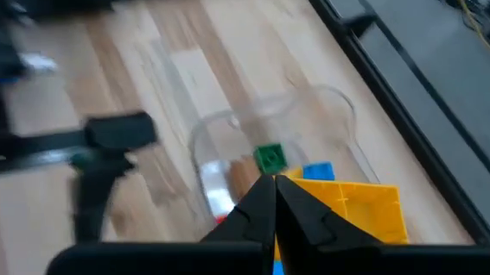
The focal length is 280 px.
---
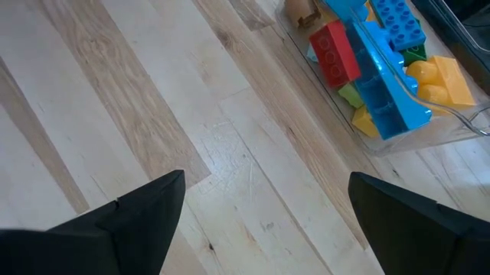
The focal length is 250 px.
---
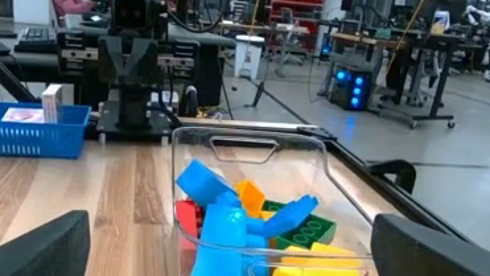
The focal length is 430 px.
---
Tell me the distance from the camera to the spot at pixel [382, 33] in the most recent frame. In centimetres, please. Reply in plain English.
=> Along the camera's viewing axis, the spot at pixel [382, 33] in the most recent frame is 459.7 cm out.
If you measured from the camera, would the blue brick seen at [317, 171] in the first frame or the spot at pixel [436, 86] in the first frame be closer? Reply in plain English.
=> Checking the blue brick seen at [317, 171] in the first frame against the spot at pixel [436, 86] in the first frame, the one with less depth is the blue brick seen at [317, 171] in the first frame.
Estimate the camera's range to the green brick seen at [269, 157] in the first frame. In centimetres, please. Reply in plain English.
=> The green brick seen at [269, 157] in the first frame is at a depth of 32.5 cm.
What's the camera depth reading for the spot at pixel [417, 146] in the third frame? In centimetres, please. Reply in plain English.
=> The distance from the camera to the spot at pixel [417, 146] in the third frame is 402.9 cm.
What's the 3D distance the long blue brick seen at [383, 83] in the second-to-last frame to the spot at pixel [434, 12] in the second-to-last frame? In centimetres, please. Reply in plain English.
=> The real-world distance between the long blue brick seen at [383, 83] in the second-to-last frame and the spot at pixel [434, 12] in the second-to-last frame is approximately 31.3 cm.
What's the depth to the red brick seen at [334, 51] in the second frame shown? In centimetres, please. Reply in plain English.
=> The image puts the red brick seen at [334, 51] in the second frame shown at a depth of 26.2 cm.
